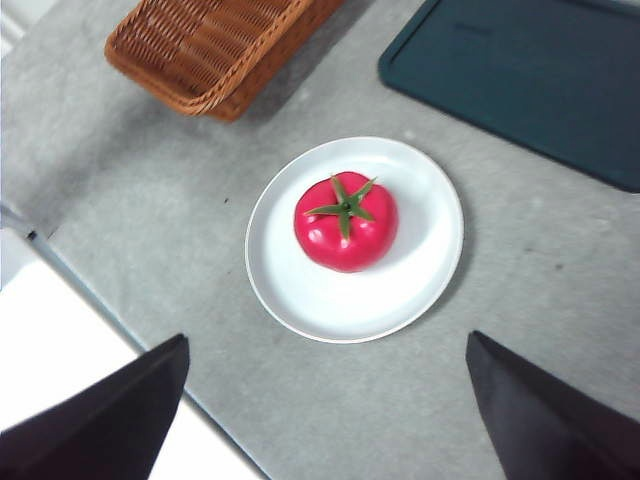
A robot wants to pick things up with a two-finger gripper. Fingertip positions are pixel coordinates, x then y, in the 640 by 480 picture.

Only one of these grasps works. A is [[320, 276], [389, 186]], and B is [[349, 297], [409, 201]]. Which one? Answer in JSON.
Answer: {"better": "A", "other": "slips"}

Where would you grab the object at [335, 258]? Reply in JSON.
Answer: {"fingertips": [[299, 255], [394, 192]]}

